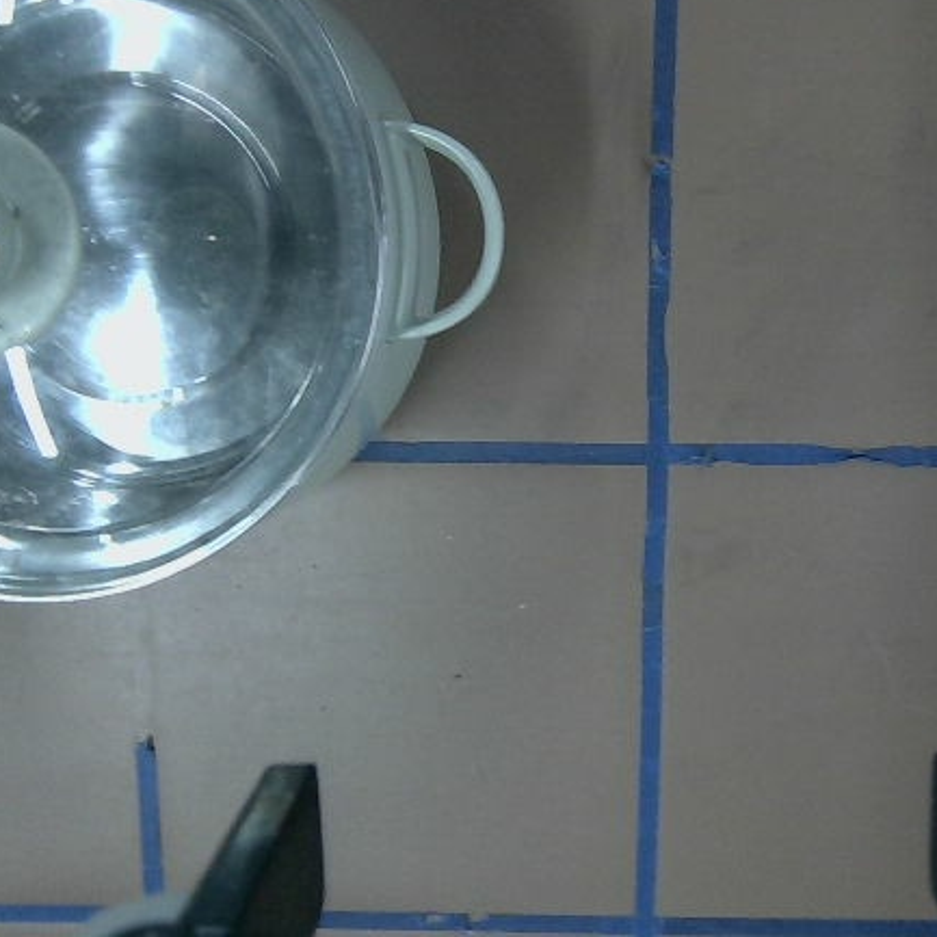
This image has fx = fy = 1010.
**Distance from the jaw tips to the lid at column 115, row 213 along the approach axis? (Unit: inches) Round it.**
Roughly 9in

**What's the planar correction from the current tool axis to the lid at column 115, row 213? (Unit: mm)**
Left: 176mm; up: 110mm

